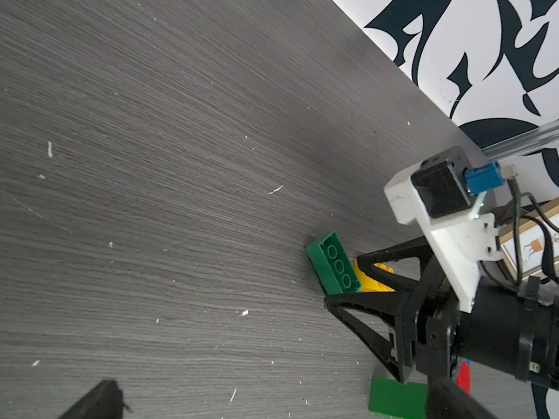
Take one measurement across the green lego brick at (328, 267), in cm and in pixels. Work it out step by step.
True size ≈ 3.6 cm
Opposite edges: (317, 273), (348, 259)
Size in the image = √((348 - 317)² + (273 - 259)²) = 34 px
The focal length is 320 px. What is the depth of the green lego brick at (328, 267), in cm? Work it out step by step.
Depth = focal length · true size / size in the image = 320 · 3.6 / 34 = 33.9 cm
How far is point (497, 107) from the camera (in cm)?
74.6
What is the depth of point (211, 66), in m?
0.307
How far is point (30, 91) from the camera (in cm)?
20.4
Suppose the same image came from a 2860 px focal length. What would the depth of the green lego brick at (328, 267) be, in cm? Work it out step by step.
Depth = focal length · true size / size in the image = 2860 · 3.6 / 34 = 302.8 cm
